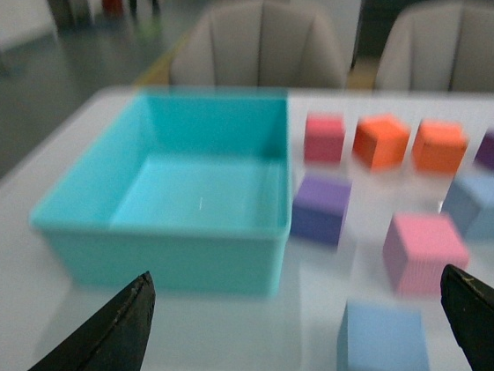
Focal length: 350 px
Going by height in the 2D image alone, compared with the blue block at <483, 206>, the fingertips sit lower.
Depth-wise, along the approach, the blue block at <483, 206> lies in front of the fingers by 25.7 cm.
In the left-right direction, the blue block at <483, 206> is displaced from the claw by 25.0 cm right.
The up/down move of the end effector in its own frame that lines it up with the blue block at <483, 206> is 14.0 cm down.
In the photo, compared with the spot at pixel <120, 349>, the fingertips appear higher.
